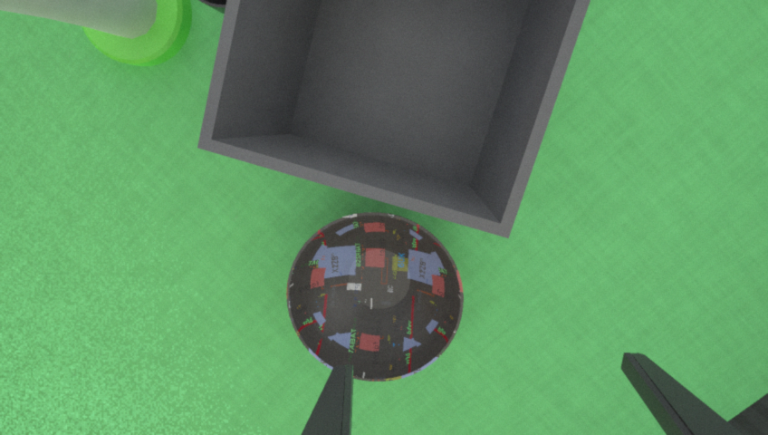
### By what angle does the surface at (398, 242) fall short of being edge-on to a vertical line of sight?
About 51°.

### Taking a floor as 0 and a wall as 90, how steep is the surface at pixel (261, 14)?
About 90°.

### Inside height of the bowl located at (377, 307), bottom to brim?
About 2.1 inches.

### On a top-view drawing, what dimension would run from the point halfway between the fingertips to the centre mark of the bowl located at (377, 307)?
About 3.8 inches.

